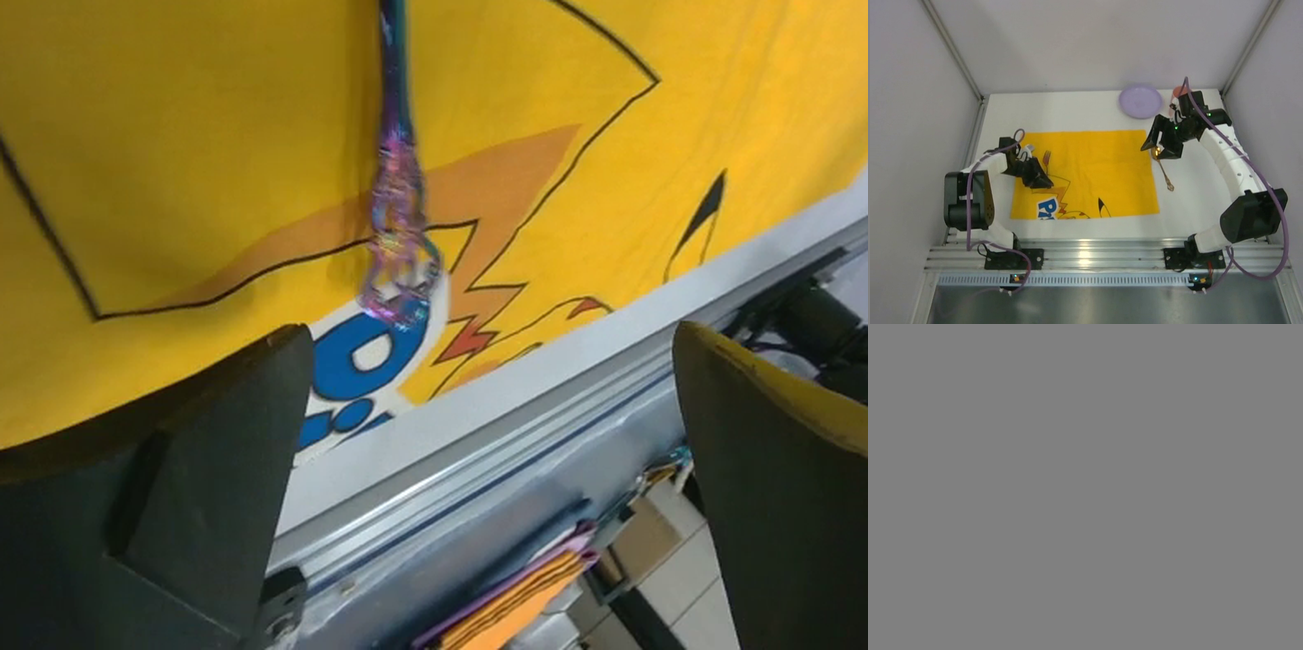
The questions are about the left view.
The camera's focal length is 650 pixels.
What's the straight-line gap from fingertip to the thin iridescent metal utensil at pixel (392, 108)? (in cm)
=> 5.6 centimeters.
